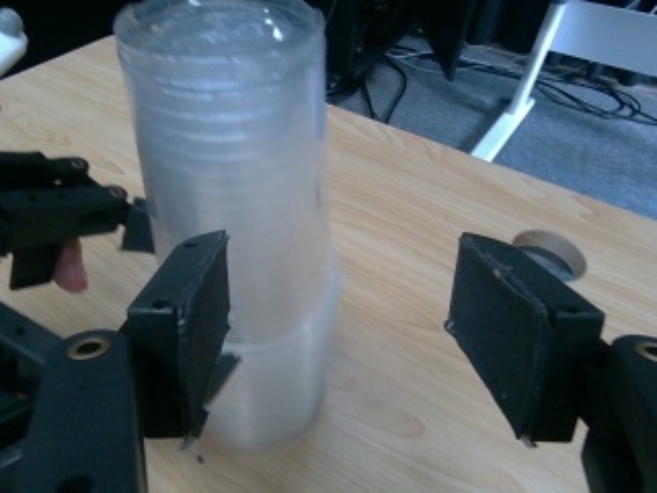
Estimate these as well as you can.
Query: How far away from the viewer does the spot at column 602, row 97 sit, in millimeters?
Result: It's roughly 1732 millimeters from the lens.
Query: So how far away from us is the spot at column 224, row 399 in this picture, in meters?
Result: It's about 0.185 meters away.
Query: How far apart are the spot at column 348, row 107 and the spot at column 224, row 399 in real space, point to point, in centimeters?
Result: Straight line: 153.6 centimeters.
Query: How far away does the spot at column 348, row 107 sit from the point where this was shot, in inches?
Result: About 63.4 inches from the camera.
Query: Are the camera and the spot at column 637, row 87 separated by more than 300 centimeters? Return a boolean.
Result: False
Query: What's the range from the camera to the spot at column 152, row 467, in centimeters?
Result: I'd say 21.0 centimeters.
